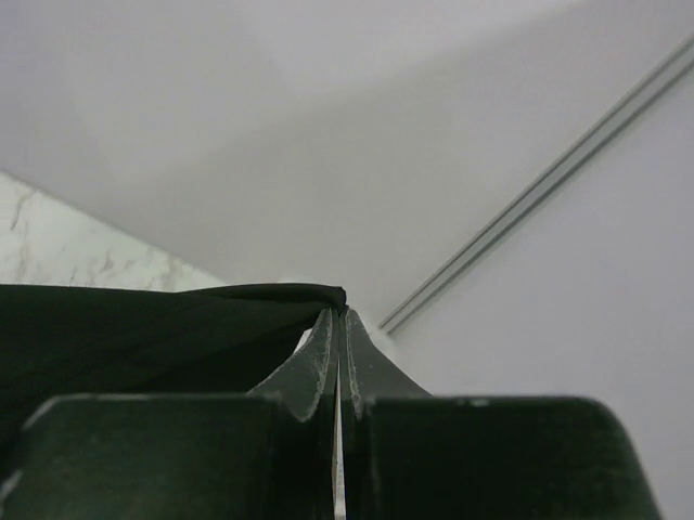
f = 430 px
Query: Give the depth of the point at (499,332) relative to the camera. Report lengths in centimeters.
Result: About 58.6cm.
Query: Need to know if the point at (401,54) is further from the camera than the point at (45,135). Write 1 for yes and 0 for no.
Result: 0
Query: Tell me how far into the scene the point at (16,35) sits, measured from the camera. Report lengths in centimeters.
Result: About 57.5cm.
